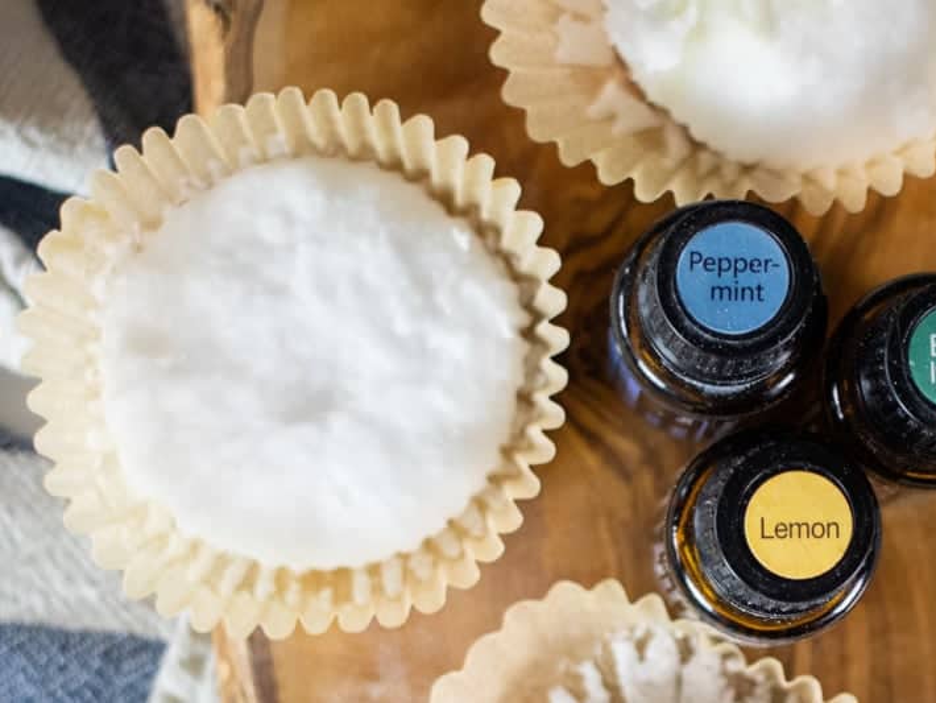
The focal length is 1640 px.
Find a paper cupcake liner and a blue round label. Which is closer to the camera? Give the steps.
Paper cupcake liner: at (79, 381), depth ≈ 22.4 cm
Blue round label: at (733, 277), depth ≈ 19.9 cm
Depths: 19.9 < 22.4
Closer to the camera: blue round label
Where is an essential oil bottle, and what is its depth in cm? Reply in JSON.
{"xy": [716, 314], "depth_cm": 19.8}
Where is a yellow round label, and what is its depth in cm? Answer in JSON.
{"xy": [798, 524], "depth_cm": 19.8}
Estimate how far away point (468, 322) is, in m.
0.218
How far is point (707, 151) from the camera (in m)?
0.232
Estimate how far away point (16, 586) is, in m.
0.289
